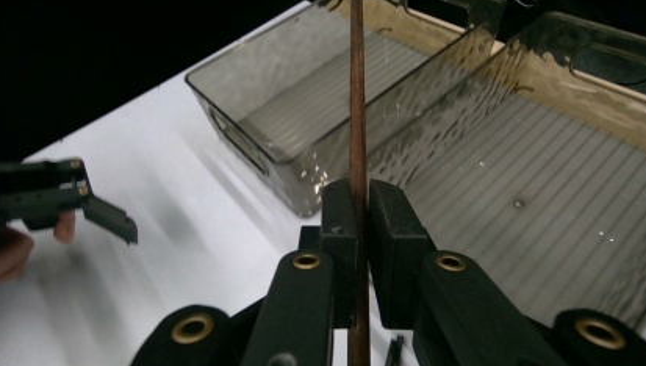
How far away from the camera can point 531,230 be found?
25.1 cm

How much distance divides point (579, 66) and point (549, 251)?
0.553 feet

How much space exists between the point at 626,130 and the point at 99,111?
0.624m

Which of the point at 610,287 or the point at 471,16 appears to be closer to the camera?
the point at 610,287

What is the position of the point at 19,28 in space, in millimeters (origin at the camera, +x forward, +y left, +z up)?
(401, 358, 182)

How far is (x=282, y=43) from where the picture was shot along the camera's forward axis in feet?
1.154

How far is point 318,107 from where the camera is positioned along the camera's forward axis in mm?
363

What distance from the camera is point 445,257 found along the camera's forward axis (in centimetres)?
6.8

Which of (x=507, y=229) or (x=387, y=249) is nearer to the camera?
(x=387, y=249)

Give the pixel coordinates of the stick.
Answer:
(357,111)

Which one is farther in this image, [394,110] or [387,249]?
[394,110]

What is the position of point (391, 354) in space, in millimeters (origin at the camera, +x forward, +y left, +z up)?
(215, -44, -109)

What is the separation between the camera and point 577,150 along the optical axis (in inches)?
11.20

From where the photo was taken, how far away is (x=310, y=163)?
23.9cm

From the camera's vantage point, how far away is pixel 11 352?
25.9 centimetres

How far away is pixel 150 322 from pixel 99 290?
6.1 centimetres

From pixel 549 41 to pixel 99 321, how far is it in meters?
0.438

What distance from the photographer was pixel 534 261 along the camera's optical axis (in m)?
0.237
